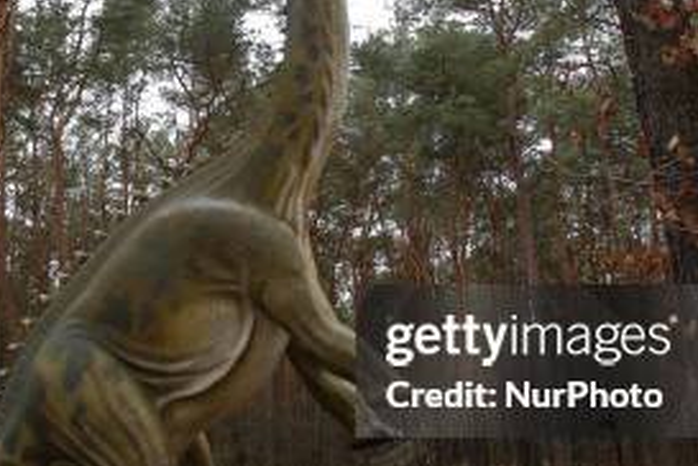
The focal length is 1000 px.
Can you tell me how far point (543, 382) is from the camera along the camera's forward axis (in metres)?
4.49

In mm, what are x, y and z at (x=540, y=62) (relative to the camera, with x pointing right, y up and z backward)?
(3456, 3121, -18822)

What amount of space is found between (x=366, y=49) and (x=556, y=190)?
5.87 m

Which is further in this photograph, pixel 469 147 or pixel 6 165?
pixel 6 165

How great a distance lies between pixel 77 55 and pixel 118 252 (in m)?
12.6

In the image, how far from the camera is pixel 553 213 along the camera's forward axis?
87.6 ft

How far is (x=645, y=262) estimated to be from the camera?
3.77 meters

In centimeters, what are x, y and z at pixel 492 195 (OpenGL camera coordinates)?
(329, 88, -2406)

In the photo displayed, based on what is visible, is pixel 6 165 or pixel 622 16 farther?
pixel 6 165

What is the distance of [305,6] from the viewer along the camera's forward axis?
6.27 metres

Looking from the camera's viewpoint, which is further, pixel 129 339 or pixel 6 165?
pixel 6 165

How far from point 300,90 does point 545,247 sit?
24.9 meters

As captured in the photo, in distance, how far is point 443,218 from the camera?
25390mm

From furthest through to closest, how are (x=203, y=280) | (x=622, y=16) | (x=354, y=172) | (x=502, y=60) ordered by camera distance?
1. (x=354, y=172)
2. (x=502, y=60)
3. (x=203, y=280)
4. (x=622, y=16)

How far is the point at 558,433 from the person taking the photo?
4455mm

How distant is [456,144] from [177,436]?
46.7 ft

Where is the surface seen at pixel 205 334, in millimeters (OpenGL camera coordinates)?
(-853, -600, -5926)

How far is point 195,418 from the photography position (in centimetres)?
601

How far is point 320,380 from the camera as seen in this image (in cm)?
587

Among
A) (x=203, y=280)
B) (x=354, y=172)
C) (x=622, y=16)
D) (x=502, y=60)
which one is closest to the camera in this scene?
(x=622, y=16)

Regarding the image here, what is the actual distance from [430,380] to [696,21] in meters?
2.91

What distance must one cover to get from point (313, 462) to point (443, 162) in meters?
8.23

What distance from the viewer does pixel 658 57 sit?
172 inches
